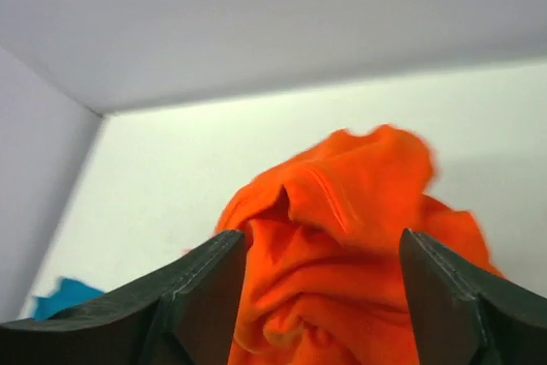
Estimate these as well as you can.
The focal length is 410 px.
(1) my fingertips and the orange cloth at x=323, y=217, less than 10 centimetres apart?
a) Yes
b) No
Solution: a
